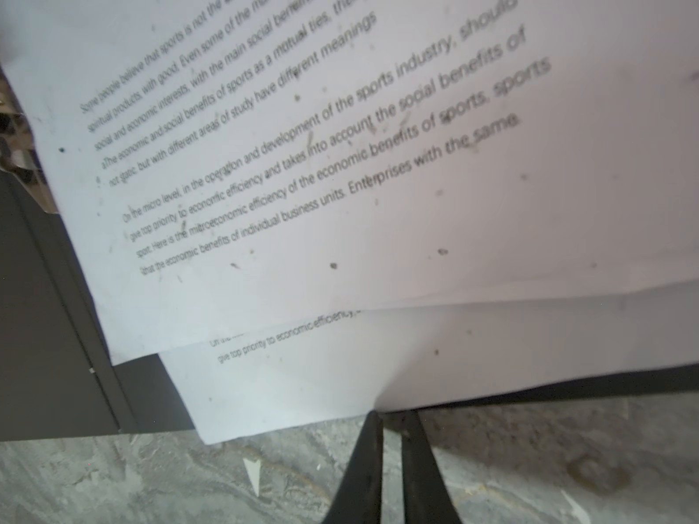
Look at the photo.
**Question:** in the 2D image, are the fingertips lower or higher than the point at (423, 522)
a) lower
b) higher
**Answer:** b

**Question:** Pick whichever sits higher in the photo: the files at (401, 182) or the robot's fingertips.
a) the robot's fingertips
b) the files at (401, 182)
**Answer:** b

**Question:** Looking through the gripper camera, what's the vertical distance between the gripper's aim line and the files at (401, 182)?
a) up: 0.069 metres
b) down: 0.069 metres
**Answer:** a

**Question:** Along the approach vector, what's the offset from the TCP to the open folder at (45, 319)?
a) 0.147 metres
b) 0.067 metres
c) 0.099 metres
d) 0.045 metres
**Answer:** b

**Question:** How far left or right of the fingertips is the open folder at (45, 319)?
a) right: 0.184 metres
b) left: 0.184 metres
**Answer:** b

